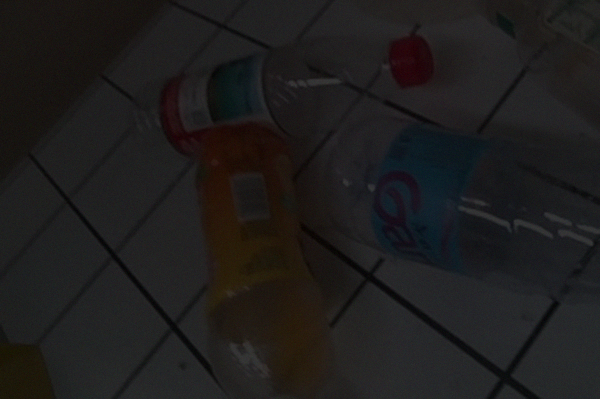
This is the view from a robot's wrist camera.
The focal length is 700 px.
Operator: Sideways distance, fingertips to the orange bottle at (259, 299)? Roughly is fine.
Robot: 2 inches left or so.
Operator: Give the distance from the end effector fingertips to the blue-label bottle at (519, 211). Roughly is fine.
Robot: Something like 9 inches.
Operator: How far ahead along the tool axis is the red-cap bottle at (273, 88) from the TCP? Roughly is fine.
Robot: Looks like 13 inches.
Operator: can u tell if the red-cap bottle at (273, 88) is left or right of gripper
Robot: That's left.
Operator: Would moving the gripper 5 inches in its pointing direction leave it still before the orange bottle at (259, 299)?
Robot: yes
